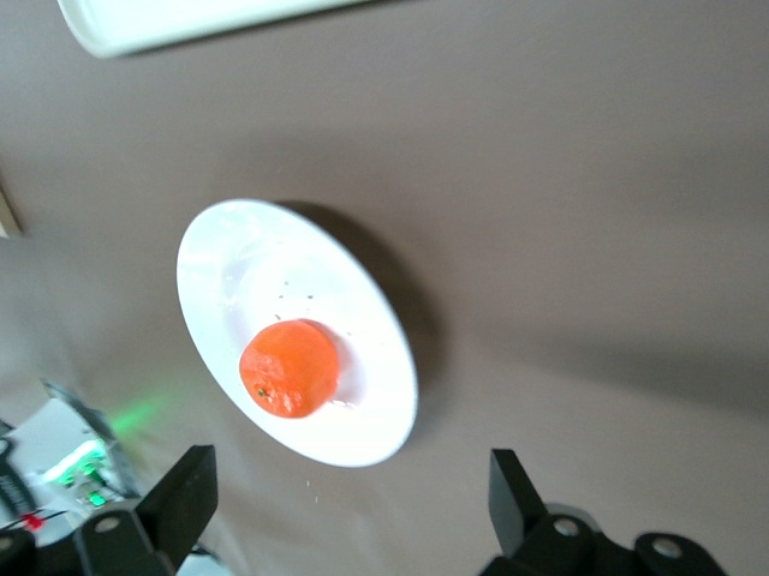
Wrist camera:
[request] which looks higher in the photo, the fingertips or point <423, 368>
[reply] point <423, 368>
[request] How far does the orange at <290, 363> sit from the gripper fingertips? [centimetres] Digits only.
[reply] 16.8
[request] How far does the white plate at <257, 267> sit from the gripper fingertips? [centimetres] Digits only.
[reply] 22.4
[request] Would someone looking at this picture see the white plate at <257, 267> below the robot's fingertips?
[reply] no
